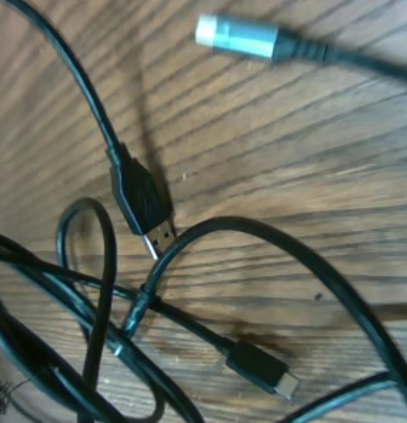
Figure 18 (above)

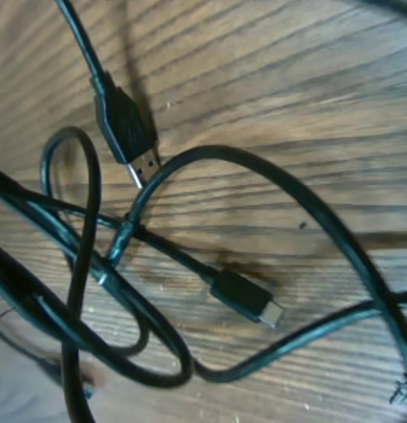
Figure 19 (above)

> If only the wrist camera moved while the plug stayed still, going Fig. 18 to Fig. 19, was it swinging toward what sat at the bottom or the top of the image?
the bottom
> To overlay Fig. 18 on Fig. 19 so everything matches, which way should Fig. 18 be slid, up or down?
up
